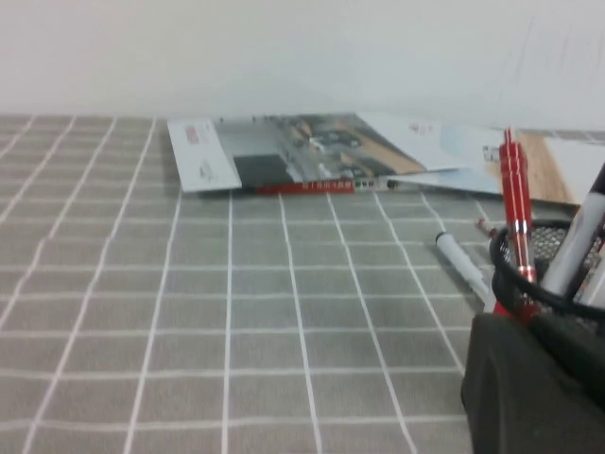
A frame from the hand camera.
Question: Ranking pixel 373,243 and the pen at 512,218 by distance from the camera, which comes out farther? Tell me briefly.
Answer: Pixel 373,243 sits farther back.

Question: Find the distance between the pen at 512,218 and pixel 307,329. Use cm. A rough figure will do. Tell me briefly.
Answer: The distance is about 15 centimetres.

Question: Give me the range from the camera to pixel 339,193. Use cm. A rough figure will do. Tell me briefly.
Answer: It's 57 centimetres away.

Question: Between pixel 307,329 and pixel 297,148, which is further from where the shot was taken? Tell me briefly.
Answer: Pixel 297,148.

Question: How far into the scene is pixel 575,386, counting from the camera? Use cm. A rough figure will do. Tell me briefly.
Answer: It's 8 centimetres away.

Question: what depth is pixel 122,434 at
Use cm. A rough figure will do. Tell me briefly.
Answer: Pixel 122,434 sits about 30 centimetres away.

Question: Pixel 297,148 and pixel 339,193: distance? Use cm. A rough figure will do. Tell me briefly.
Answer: About 9 centimetres apart.

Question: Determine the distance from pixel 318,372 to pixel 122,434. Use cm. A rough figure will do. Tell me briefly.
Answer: It comes to 12 centimetres.

